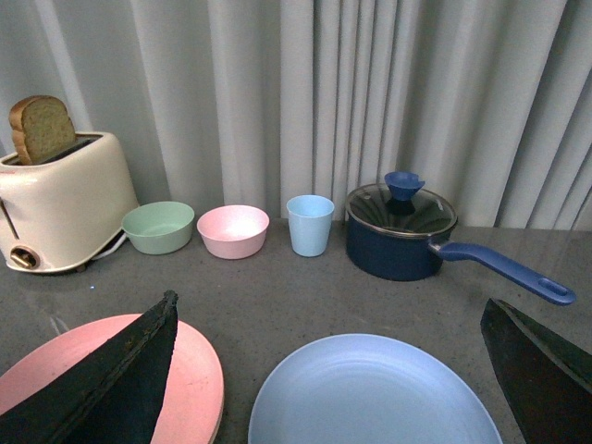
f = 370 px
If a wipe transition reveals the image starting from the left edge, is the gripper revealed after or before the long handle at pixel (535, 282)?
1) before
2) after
1
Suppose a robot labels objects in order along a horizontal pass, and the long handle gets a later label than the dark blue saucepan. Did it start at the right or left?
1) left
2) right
1
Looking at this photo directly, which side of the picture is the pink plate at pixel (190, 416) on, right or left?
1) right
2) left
2
